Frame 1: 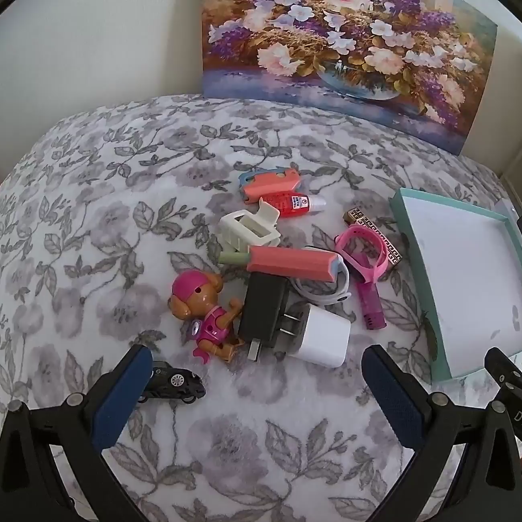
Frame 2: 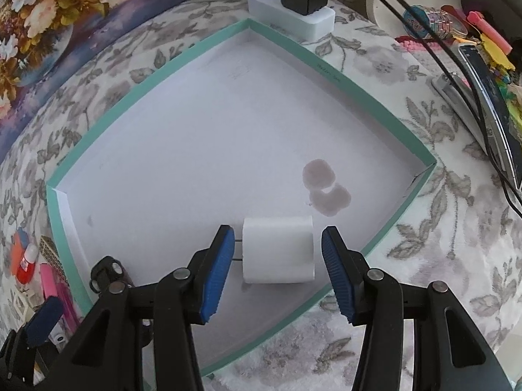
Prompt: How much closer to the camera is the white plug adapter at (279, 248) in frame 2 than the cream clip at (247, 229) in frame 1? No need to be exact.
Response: 10 centimeters.

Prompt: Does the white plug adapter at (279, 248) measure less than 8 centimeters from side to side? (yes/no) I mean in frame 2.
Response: Yes.

